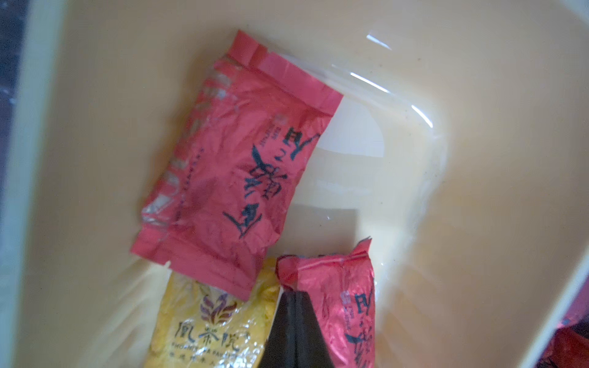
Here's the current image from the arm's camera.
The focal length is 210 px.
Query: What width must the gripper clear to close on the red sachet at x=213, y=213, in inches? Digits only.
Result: 1.9
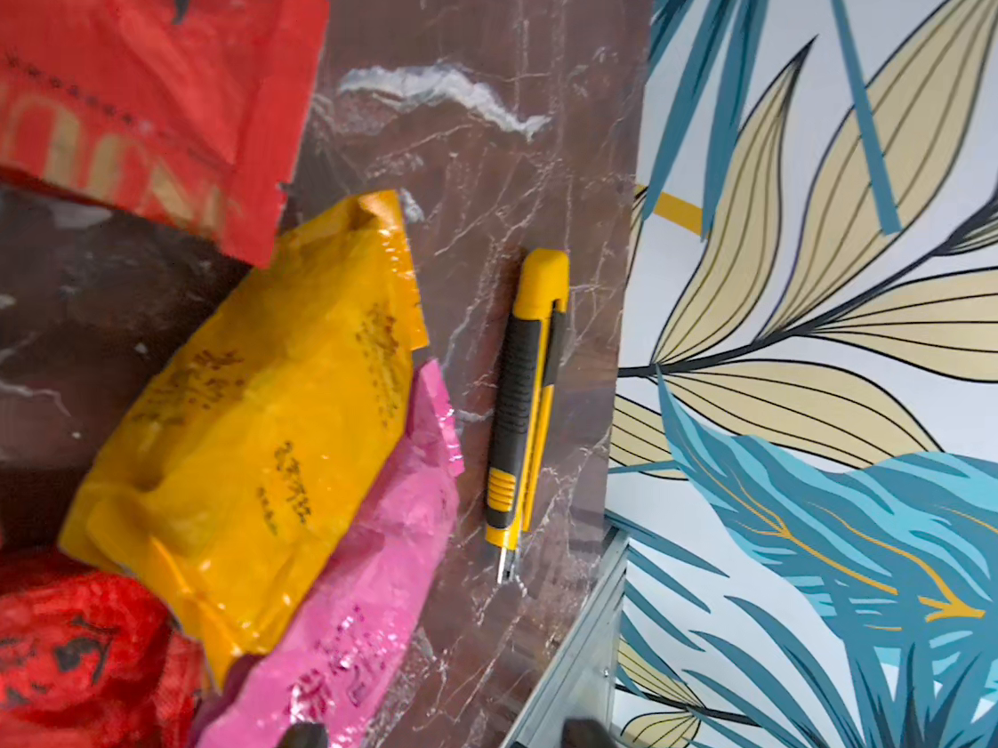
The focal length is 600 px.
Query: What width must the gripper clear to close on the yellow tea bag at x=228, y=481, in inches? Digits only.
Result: 2.2
